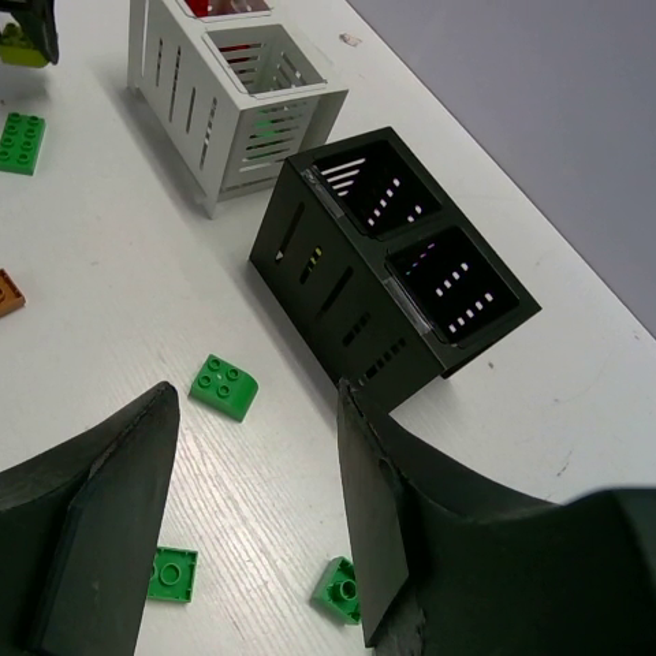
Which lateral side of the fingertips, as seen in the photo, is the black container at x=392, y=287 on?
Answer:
right
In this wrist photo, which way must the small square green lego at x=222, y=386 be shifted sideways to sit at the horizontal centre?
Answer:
right
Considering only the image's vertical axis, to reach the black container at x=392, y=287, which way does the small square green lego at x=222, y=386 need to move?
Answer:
up
